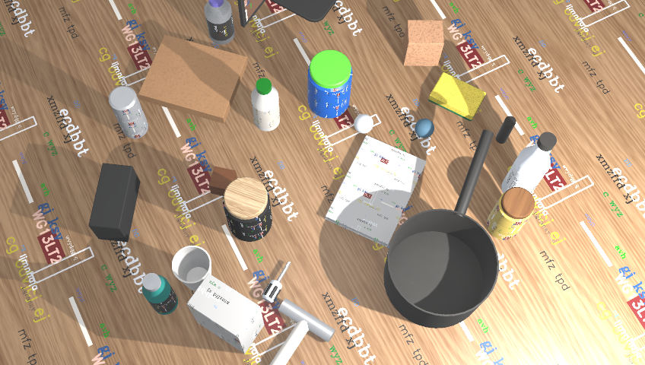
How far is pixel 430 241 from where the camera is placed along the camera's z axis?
1.577 meters

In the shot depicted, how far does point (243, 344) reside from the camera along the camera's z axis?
143.2 cm

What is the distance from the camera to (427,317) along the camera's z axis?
1443 mm

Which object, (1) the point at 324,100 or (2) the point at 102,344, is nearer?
(2) the point at 102,344

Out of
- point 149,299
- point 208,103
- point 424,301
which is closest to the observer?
point 149,299

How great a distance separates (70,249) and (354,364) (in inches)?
23.15

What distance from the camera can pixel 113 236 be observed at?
1540 mm

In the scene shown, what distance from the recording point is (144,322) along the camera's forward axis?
1.511 m

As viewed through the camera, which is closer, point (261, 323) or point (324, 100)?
point (261, 323)

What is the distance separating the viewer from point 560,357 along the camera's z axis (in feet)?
4.925

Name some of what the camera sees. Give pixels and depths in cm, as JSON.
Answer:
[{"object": "block", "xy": [220, 180], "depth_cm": 157.6}, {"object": "hammer", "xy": [300, 331], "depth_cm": 148.5}]

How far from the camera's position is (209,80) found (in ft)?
5.496

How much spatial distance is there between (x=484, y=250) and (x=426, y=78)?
0.412m

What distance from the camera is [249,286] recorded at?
1.541 metres

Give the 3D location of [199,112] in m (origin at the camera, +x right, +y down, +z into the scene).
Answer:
(-0.251, -0.144, 1.652)

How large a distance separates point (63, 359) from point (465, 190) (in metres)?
0.802

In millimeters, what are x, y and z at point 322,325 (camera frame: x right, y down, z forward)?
(1, 263, 1490)

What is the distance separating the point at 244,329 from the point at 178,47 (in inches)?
25.84
